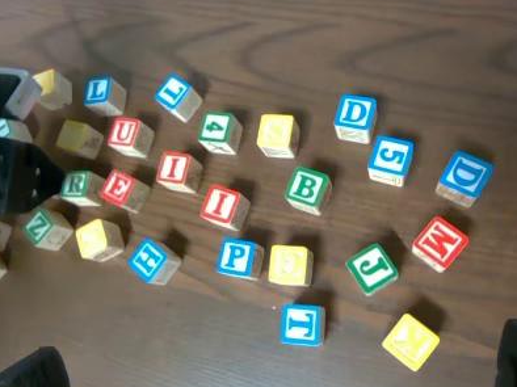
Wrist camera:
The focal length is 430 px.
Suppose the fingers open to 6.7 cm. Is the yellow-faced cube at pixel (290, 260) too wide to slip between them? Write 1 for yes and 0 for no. 0
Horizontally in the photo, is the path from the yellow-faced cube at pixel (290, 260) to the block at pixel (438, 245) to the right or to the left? right
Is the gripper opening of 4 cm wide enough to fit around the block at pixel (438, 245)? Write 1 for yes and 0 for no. 1
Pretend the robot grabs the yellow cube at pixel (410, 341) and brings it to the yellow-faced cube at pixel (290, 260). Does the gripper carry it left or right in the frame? left
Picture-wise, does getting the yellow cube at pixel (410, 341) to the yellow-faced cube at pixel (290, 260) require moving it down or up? up
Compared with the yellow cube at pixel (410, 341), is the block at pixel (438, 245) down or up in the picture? up
